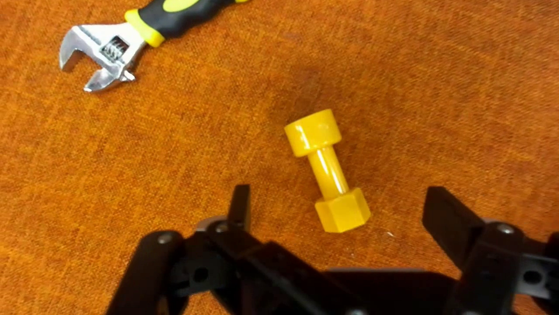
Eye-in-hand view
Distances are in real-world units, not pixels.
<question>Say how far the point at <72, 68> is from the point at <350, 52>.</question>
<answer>17.5 centimetres</answer>
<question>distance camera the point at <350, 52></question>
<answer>20.4 centimetres</answer>
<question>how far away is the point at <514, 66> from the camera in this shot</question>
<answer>20.5 centimetres</answer>
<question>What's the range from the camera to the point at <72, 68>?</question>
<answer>20.2 centimetres</answer>
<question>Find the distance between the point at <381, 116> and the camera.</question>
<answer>20.2 centimetres</answer>
